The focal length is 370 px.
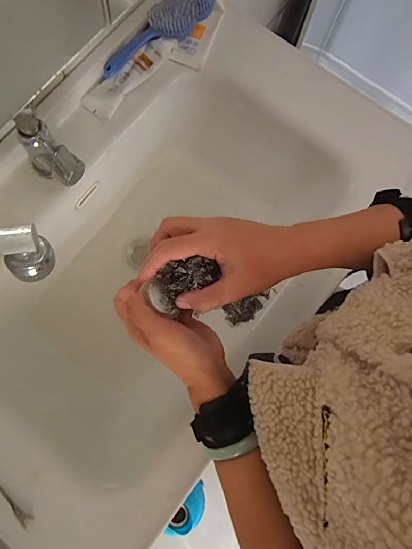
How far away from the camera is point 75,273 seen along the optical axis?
62.8 cm

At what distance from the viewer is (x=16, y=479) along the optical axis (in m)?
0.442

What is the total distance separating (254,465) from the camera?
340mm

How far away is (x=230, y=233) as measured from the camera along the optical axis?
1.051ft

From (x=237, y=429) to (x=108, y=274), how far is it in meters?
0.403

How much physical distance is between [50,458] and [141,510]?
0.437ft

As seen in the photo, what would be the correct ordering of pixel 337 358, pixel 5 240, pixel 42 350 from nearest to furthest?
pixel 337 358 < pixel 5 240 < pixel 42 350

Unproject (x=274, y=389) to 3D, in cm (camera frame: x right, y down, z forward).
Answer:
(5.0, 9.2, 30.7)

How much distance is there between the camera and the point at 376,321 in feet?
0.934

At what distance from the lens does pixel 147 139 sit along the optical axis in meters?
0.619

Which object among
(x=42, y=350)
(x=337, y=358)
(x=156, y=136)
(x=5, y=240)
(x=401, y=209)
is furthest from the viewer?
(x=156, y=136)

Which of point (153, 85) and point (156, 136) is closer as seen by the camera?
point (153, 85)

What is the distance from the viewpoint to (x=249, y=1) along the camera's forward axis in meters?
1.045

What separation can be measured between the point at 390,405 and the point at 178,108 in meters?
0.528

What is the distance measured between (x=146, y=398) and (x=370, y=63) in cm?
163.8

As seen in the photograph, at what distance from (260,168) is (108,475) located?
532 mm

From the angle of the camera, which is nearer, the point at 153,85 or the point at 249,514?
the point at 249,514

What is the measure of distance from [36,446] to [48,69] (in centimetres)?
67.0

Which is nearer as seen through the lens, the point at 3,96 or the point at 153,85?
the point at 153,85

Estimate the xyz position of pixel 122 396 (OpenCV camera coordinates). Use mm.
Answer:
(-141, 194, 578)

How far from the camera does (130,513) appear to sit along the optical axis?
460 mm

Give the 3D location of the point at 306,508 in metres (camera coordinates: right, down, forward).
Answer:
(0.068, 0.168, 0.279)

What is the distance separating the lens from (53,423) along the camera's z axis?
489 millimetres
